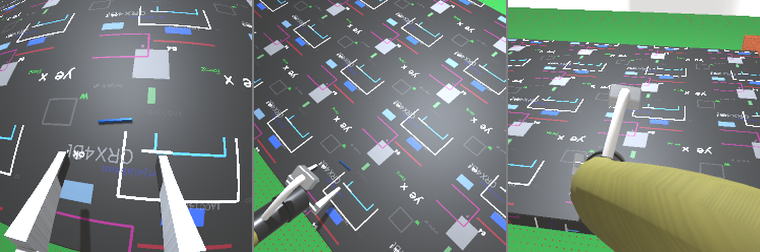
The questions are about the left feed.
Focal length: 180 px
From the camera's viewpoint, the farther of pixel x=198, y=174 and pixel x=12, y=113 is pixel x=12, y=113.
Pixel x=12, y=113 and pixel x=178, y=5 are 38.9 centimeters apart.
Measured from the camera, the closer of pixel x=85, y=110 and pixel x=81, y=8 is pixel x=85, y=110.
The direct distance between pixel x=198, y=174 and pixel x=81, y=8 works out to 42.1 centimeters.
